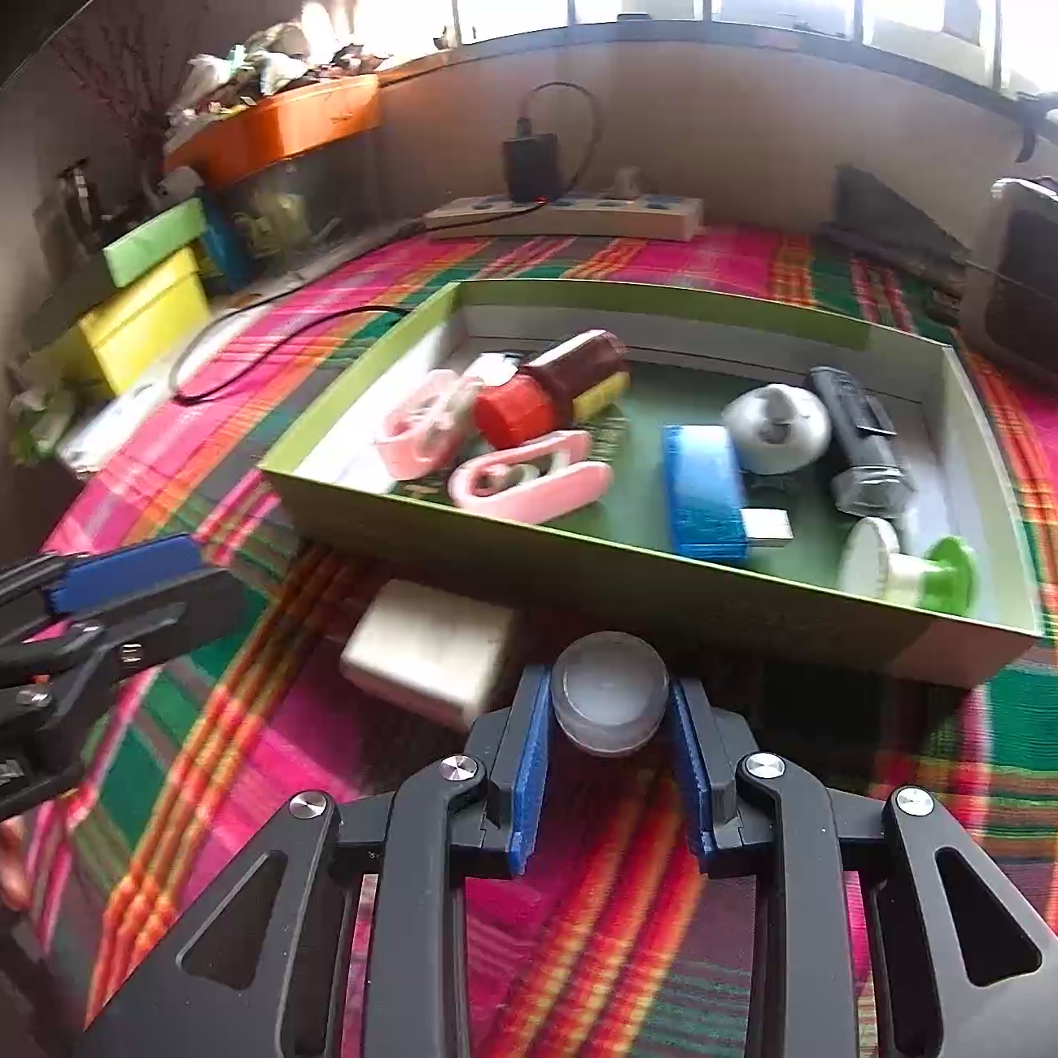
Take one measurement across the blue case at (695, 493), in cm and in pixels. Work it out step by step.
Real size ~ 2.3 cm
Edge pixels: (666, 495), (743, 491)
Size in pixels = sqrt((743 - 666)**2 + (495 - 491)**2) = 77 px
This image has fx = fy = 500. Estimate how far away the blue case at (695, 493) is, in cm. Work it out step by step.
Distance = focal length * real size / size in pixels = 500 * 2.3 / 77 = 14.9 cm
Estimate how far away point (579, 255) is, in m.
0.331
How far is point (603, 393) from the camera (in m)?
0.179
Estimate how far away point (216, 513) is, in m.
0.179
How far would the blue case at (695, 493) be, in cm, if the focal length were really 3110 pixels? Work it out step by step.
Distance = focal length * real size / size in pixels = 3110 * 2.3 / 77 = 92.9 cm
